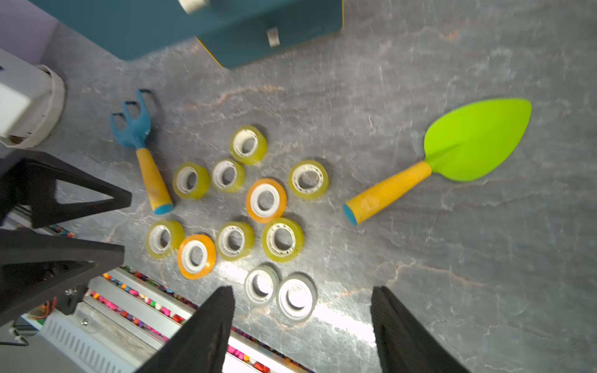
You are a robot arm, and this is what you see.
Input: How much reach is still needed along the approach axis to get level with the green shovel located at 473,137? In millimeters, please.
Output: 163 mm.
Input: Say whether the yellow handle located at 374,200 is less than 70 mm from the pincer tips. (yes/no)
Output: No.
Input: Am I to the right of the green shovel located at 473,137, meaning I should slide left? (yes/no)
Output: No.
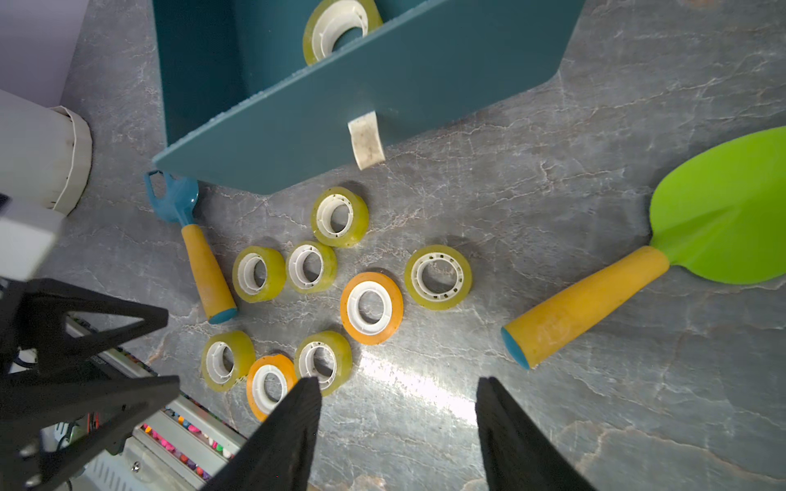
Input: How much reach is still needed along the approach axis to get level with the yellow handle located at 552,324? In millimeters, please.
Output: 59 mm.
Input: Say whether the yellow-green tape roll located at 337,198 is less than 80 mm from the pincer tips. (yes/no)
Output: No.
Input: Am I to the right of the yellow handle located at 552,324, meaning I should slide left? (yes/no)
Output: No.
